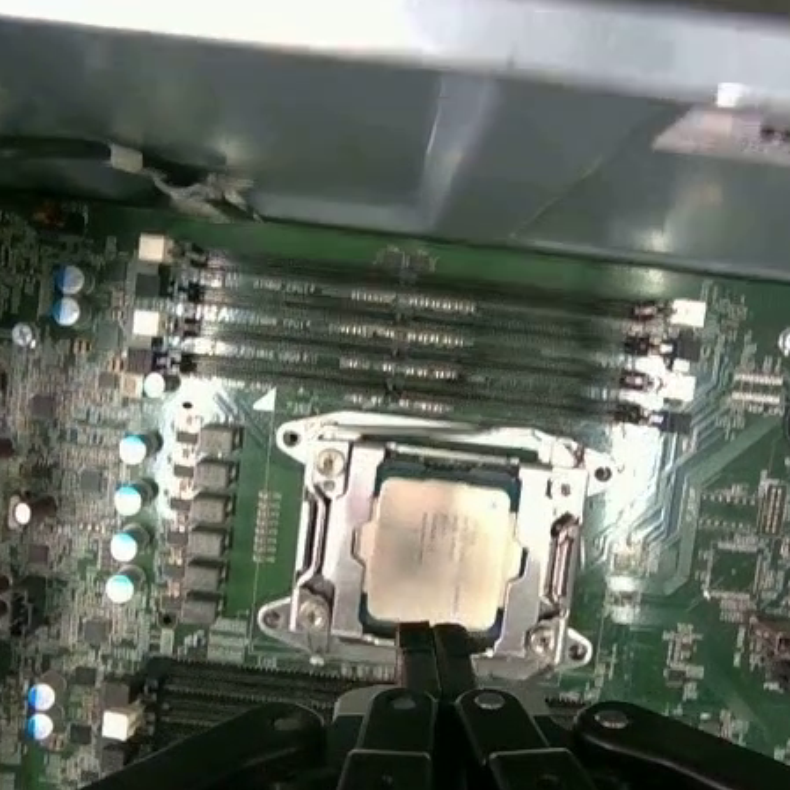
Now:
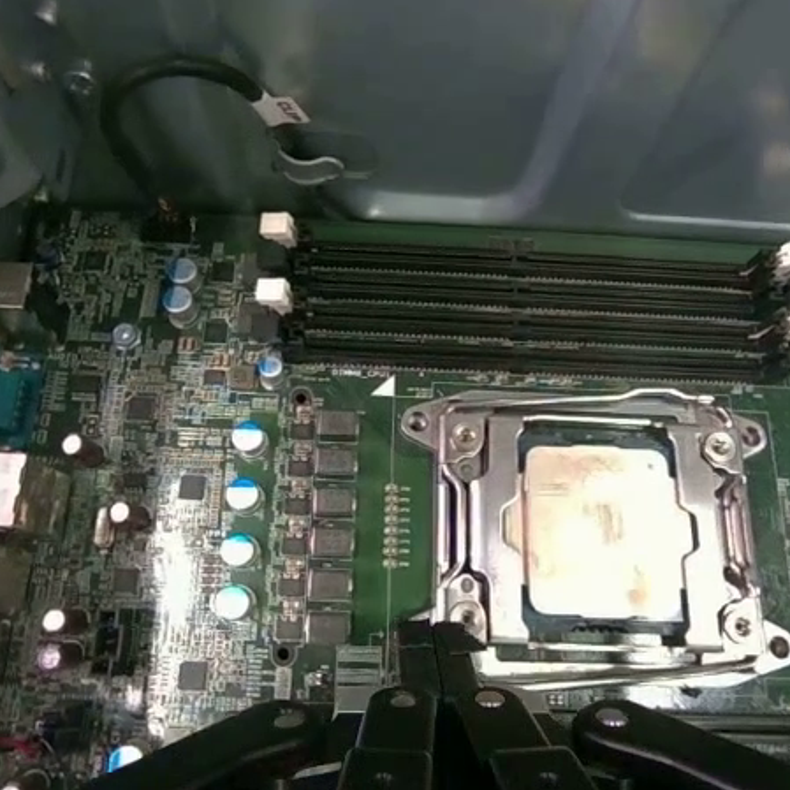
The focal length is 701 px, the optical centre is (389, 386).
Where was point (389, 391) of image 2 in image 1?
[269, 405]
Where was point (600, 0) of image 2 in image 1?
[436, 146]
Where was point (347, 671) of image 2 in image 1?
[219, 637]
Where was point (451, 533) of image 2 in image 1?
[309, 542]
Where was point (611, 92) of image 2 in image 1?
[474, 190]
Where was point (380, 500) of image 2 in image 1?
[254, 504]
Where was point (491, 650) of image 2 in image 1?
[333, 640]
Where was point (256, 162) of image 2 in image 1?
[130, 183]
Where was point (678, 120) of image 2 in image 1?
[554, 209]
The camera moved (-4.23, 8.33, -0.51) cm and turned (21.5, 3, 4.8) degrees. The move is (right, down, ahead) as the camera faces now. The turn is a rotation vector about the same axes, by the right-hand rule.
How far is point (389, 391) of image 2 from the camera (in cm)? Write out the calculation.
Same point in image 1: (269, 405)
Lens distortion: small
Corrected for the turn = (269, 405) rotated by (-21.5, -3, -4.8) degrees = (232, 699)
Shift in y = 699 − 391 = 308 px
Pixels from centre = 699 − 386 = 313 px
Depth = (focal length × move down − pixels from centre × move ahead) / shift = (701 × 8.33 − 313 × (-0.51)) / 308 = (5839.33 − (-159.63)) / 308 = 5998.96 / 308 = 19.5 cm
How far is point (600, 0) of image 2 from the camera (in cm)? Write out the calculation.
Same point in image 1: (436, 146)
Lens distortion: small
Corrected for the turn = (436, 146) rotated by (-21.5, -3, -4.8) degrees = (389, 416)
Shift in y = 416 − 0 = 416 px
Pixels from centre = 416 − 386 = 30 px
Depth = (focal length × move down − pixels from centre × move ahead) / shift = (701 × 8.33 − 30 × (-0.51)) / 416 = (5839.33 − (-15.3)) / 416 = 5854.63 / 416 = 14.1 cm
